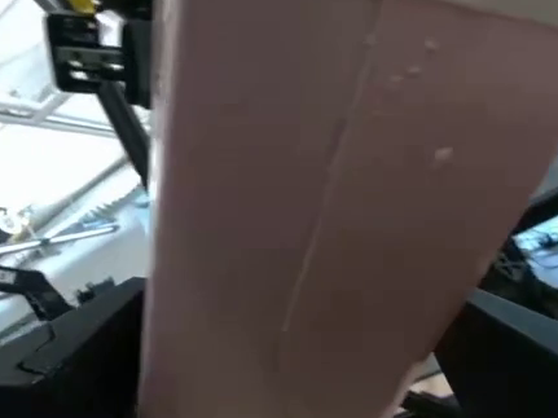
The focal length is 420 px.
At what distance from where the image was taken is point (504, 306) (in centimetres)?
8.8

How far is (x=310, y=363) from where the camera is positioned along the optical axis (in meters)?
0.082

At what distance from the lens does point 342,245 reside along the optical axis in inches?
2.76

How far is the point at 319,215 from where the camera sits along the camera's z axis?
0.219 ft

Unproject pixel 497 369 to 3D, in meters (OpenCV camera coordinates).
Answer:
(0.042, 0.031, 0.083)

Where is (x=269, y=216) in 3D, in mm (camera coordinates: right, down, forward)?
(-2, 1, 66)

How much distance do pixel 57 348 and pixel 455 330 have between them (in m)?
0.081

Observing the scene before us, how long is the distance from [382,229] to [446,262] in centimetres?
1.4

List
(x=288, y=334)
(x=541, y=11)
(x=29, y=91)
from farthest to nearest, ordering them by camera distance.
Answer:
(x=29, y=91) > (x=288, y=334) > (x=541, y=11)

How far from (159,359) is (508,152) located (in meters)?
0.069

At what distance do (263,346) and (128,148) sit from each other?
611 millimetres

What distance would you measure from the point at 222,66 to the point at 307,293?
0.133 feet

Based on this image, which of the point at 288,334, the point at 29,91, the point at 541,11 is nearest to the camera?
the point at 541,11

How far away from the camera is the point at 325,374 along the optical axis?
8.4 centimetres

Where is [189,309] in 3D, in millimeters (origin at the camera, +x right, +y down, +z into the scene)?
(-16, 18, 73)

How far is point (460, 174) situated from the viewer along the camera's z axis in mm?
66

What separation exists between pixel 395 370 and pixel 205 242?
4.9cm

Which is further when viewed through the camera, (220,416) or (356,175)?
(220,416)

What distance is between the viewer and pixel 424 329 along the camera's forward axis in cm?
8.2

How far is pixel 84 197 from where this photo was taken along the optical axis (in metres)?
4.548

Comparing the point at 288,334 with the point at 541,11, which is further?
the point at 288,334

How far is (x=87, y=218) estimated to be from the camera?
4.506 metres
